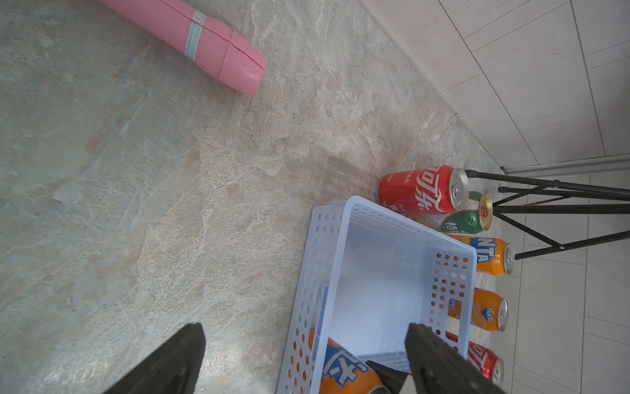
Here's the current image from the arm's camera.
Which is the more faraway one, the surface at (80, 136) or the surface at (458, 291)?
the surface at (458, 291)
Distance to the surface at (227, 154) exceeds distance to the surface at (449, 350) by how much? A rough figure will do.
roughly 16 centimeters
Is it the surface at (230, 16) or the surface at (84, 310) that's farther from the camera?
the surface at (230, 16)
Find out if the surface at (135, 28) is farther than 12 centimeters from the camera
yes
